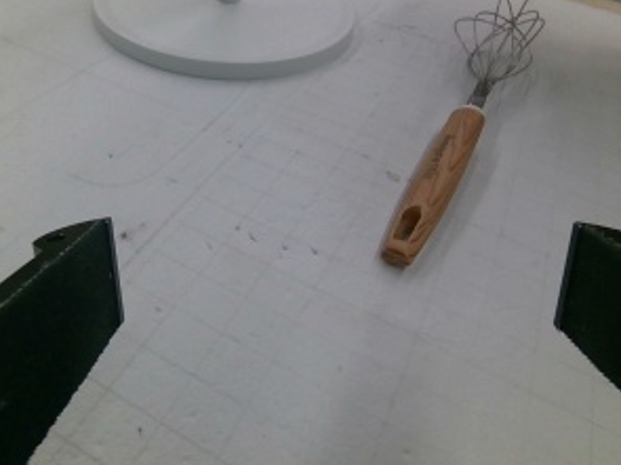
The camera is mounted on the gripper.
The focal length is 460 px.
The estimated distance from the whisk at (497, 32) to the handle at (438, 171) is 25.3 cm.
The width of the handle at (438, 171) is 2.3 cm.
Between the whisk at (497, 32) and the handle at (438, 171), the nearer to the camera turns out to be the handle.
